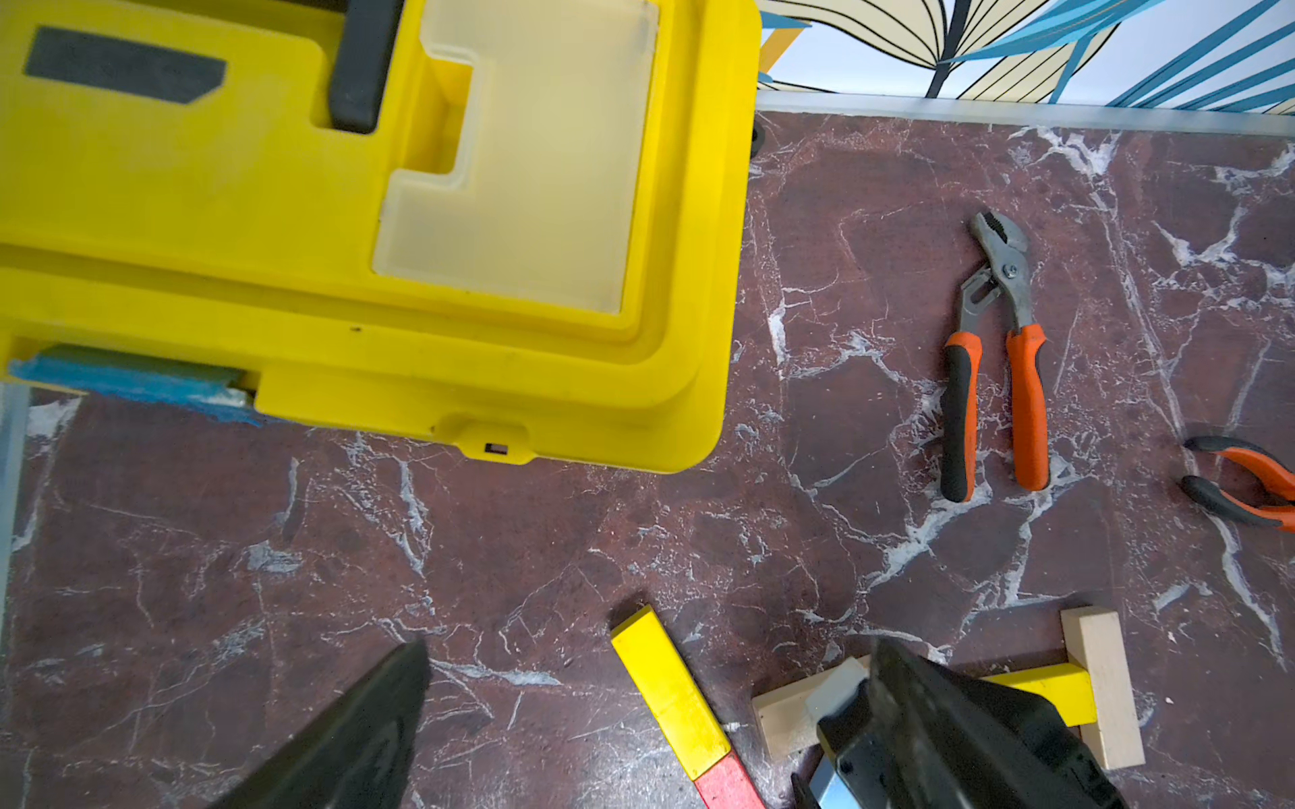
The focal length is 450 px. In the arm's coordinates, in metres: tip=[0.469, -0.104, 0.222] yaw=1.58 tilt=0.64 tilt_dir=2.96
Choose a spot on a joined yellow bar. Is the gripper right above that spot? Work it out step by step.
Joined yellow bar: pixel (654, 664)
Spot straight below the gripper: (605, 540)
Error right in the image ~ 0.029 m
Error up in the image ~ -0.066 m
Image right, in the arm's axes = (cos(yaw), sin(yaw)) = (cos(1.58), sin(1.58)) = (-0.009, 1.000)
Image up, in the arm's axes = (-sin(yaw), cos(yaw)) = (-1.000, -0.009)
Move = error right * image right + error up * image up = 0.029 * (-0.009, 1.000) + (-0.066) * (-1.000, -0.009) = (0.066, 0.030) m
New position = tip + move = (0.469, -0.104) + (0.066, 0.030) = (0.535, -0.074) m
Distance to move = sqrt(0.066**2 + 0.030**2) = 0.072 m
Lined up (within 0.02 m)? 0.072 >= 0.02, so no
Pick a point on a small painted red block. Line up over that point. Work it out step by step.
Small painted red block: pixel (717, 782)
Spot straight below the gripper: (605, 540)
Error right in the image ~ 0.067 m
Error up in the image ~ -0.130 m
Image right, in the arm's axes = (cos(yaw), sin(yaw)) = (cos(1.58), sin(1.58)) = (-0.009, 1.000)
Image up, in the arm's axes = (-sin(yaw), cos(yaw)) = (-1.000, -0.009)
Move = error right * image right + error up * image up = 0.067 * (-0.009, 1.000) + (-0.130) * (-1.000, -0.009) = (0.129, 0.068) m
New position = tip + move = (0.469, -0.104) + (0.129, 0.068) = (0.598, -0.036) m
Distance to move = sqrt(0.129**2 + 0.068**2) = 0.146 m
Lined up before moving (within 0.02 m)? 0.146 >= 0.02, so no
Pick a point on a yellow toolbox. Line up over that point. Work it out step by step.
Yellow toolbox: pixel (231, 226)
Spot straight below the gripper: (605, 540)
Error right in the image ~ -0.107 m
Error up in the image ~ 0.098 m
Image right, in the arm's axes = (cos(yaw), sin(yaw)) = (cos(1.58), sin(1.58)) = (-0.009, 1.000)
Image up, in the arm's axes = (-sin(yaw), cos(yaw)) = (-1.000, -0.009)
Move = error right * image right + error up * image up = -0.107 * (-0.009, 1.000) + 0.098 * (-1.000, -0.009) = (-0.097, -0.108) m
New position = tip + move = (0.469, -0.104) + (-0.097, -0.108) = (0.372, -0.212) m
Distance to move = sqrt((-0.097)**2 + (-0.108)**2) = 0.145 m
Lined up before moving (within 0.02 m)? 0.145 >= 0.02, so no
